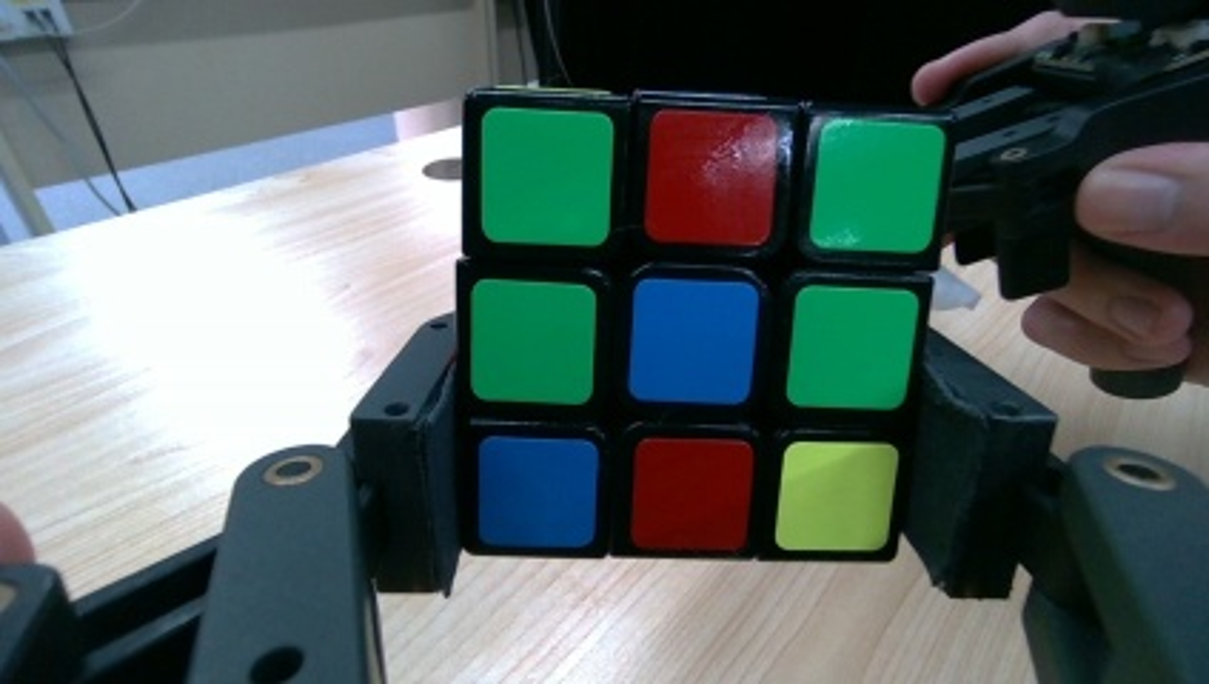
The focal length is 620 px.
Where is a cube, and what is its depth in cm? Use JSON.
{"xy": [700, 334], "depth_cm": 7.8}
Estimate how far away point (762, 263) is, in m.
0.077
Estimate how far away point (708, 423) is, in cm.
8.2
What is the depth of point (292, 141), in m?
1.503
